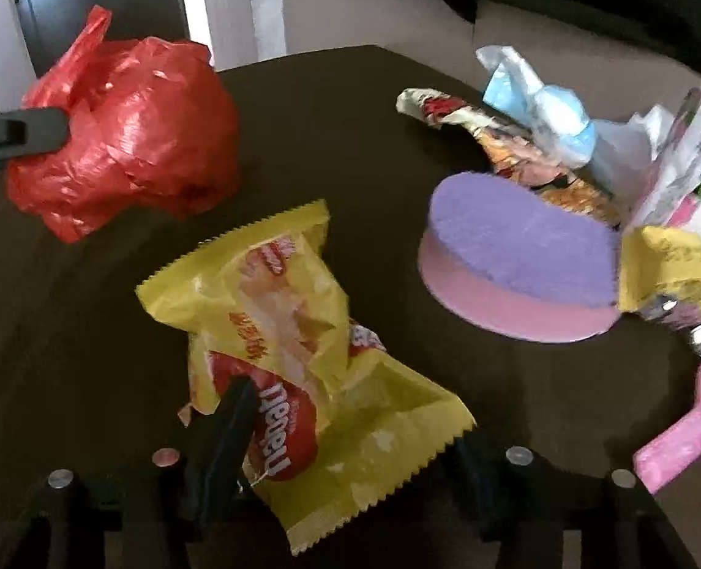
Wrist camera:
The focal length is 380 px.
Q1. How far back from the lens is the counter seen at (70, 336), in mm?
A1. 142

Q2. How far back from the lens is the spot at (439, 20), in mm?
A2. 323

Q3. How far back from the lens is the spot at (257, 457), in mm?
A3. 98

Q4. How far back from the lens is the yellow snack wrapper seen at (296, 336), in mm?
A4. 107

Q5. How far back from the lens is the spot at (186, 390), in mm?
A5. 130

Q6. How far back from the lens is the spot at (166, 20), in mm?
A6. 1468

